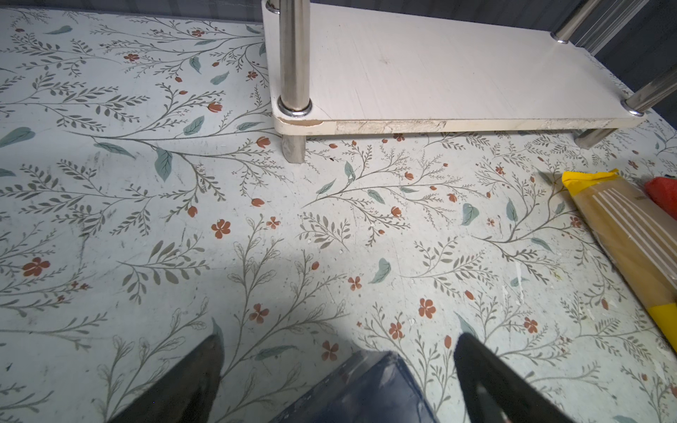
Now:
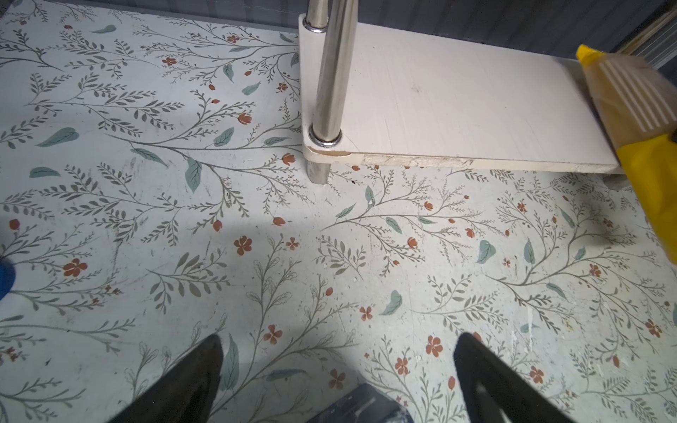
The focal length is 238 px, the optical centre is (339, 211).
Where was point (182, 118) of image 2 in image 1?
[149, 111]
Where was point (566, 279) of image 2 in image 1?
[549, 232]
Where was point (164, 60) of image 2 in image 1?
[126, 57]
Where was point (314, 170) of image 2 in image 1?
[289, 148]
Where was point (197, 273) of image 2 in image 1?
[173, 260]
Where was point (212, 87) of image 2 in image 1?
[178, 79]
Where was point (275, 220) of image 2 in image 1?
[253, 201]
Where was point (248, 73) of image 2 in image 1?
[215, 64]
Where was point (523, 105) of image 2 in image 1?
[490, 70]
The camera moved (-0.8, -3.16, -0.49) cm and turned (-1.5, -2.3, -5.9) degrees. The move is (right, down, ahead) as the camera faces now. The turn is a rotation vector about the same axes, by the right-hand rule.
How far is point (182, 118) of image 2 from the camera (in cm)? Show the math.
Same point in image 1: (149, 111)
Lens distortion: small
Corrected for the turn = (149, 111) rotated by (1.5, 2.3, 5.9) degrees = (173, 88)
Disparity in y = 88 - 118 = -30 px
Pixels from centre = 88 - 211 = -123 px
Depth = (focal length × move down - pixels from centre × move ahead) / disparity = (238 × (-3.16) - (-123) × (-0.49)) / (-30) = (-752.08 - 60.27) / (-30) = -812.35 / (-30) = 27.1 cm
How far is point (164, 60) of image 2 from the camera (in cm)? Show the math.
Same point in image 1: (126, 57)
Lens distortion: small, but non-square pixels can throw off triangulation
Estimated depth ≈ 30.2 cm
